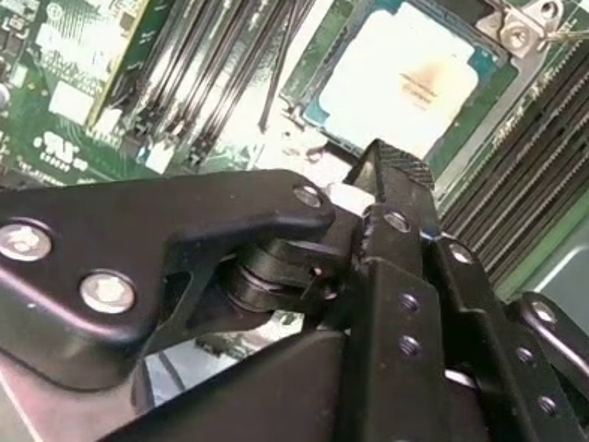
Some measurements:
### Farther one, the motherboard socket at pixel x=351, y=24 or point x=6, y=354?
The motherboard socket at pixel x=351, y=24.

### Farther one, point x=72, y=408 or point x=576, y=185?
Point x=576, y=185.

### Farther one, point x=487, y=32 or point x=388, y=399?
Point x=487, y=32.

### Farther one, point x=93, y=409 or the cpu at pixel x=403, y=83?
The cpu at pixel x=403, y=83.

